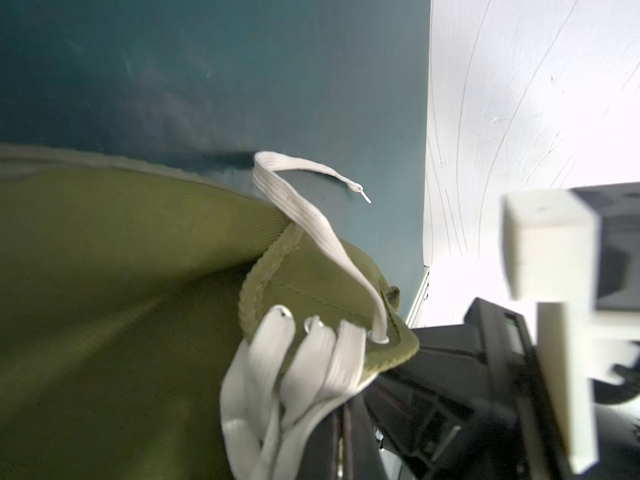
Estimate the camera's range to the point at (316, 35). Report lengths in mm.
174 mm
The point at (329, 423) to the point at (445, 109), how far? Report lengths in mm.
504 mm
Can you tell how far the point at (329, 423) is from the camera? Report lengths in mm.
78 mm
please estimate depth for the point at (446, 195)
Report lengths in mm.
526 mm
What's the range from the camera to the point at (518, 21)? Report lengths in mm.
377 mm
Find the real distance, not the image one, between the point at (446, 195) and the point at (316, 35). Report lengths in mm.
425 mm
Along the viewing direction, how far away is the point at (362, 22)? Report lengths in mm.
218 mm
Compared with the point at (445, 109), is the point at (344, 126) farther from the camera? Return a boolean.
false
